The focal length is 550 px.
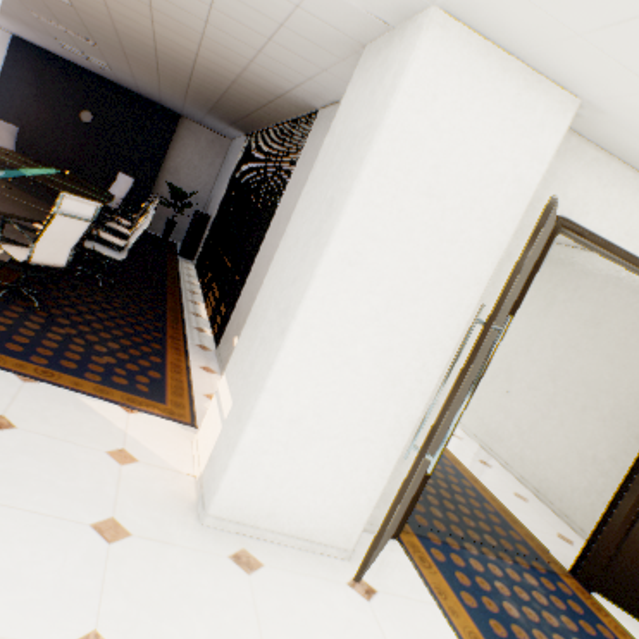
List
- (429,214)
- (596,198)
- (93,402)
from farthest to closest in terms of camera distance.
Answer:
1. (93,402)
2. (596,198)
3. (429,214)

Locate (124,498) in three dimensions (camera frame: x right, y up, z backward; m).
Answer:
(-1.10, -1.01, -3.04)

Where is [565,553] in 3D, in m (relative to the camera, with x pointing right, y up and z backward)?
(2.32, -2.23, -5.29)

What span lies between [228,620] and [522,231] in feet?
9.36

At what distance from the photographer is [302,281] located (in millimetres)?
3053

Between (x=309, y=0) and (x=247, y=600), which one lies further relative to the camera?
(x=309, y=0)

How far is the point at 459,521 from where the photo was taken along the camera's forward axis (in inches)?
191

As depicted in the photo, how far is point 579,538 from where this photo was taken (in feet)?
19.4

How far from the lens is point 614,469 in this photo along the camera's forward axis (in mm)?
5935

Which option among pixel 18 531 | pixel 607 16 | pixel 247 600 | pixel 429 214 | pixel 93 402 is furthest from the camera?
pixel 93 402

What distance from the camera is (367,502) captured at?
134 inches

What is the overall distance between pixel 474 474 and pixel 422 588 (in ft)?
10.1

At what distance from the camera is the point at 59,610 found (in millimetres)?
2158

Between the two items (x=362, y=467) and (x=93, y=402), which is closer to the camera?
(x=362, y=467)

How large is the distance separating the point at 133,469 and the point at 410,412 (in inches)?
68.5

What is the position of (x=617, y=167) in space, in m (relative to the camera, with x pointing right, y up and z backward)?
(1.94, 0.98, -3.70)

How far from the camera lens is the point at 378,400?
324cm

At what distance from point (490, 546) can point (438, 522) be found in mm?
470

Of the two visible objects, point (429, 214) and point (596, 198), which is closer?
point (429, 214)

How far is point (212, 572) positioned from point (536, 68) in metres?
3.08

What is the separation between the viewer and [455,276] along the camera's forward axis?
3151mm

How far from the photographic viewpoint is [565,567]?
4.96 m

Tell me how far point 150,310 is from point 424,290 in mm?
4732
